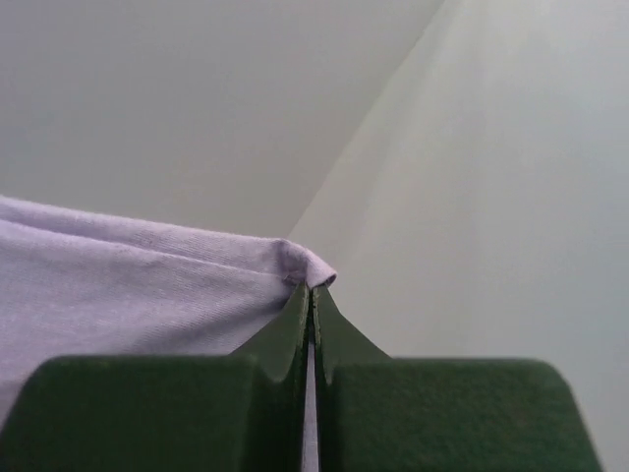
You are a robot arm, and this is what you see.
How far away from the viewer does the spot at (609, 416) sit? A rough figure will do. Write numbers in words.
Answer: twenty-nine centimetres
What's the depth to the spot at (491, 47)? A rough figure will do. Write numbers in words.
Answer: fifty-two centimetres
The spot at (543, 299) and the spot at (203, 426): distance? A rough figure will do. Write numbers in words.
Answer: forty-one centimetres
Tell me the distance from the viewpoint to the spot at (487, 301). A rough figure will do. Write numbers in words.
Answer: forty centimetres
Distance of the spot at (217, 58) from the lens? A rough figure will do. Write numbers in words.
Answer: sixty-two centimetres
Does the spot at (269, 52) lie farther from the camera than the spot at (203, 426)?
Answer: yes
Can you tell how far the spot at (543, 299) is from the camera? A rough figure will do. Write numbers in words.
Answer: thirty-seven centimetres
